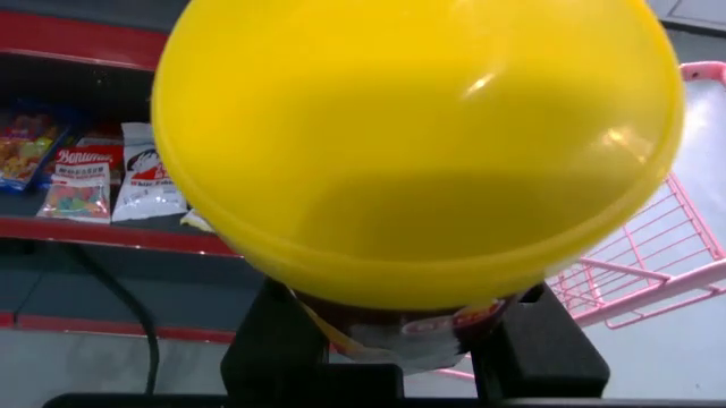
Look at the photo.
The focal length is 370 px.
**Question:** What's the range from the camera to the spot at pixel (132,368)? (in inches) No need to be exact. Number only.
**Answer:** 39

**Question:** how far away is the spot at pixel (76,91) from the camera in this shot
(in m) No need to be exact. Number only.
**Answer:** 0.82

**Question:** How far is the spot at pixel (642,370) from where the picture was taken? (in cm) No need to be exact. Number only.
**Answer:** 131

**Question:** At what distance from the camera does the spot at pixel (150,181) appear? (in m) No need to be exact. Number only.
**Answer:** 0.74

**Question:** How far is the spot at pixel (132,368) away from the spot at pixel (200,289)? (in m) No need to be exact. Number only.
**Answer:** 0.25

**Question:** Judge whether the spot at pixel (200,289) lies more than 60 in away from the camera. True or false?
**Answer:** False.

